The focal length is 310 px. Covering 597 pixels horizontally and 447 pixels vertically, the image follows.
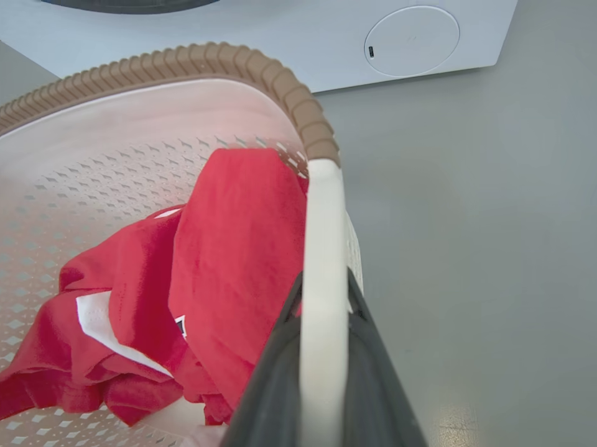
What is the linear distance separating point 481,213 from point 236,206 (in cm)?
24.9

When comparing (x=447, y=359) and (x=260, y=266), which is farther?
(x=447, y=359)

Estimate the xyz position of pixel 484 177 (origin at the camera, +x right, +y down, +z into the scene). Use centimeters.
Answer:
(18.3, -4.6, 29.0)

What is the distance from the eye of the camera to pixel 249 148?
155 mm

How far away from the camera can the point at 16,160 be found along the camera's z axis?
7.63 inches

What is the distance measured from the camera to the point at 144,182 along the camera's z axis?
0.224m

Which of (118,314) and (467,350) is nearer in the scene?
(118,314)

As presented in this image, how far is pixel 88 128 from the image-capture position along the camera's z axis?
175 millimetres

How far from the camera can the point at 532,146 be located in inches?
11.16

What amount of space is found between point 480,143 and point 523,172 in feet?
0.163

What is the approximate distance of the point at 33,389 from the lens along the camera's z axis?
0.223 m

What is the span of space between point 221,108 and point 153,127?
4.9 centimetres

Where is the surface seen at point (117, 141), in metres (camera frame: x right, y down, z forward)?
(-0.104, -0.047, 0.186)

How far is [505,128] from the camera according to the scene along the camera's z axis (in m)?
0.294

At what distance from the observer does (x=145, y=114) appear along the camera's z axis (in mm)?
162

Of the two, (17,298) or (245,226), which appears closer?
(245,226)

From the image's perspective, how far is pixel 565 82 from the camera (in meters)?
0.280

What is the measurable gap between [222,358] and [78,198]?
18.1 cm

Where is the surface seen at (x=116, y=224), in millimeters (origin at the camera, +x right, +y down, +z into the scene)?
(-153, 1, 265)

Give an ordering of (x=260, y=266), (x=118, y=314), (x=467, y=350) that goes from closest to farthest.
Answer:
1. (x=260, y=266)
2. (x=118, y=314)
3. (x=467, y=350)

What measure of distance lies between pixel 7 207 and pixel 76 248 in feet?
0.184

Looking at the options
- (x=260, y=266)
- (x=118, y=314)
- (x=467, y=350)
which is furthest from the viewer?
(x=467, y=350)

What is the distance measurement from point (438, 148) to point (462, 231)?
87 millimetres
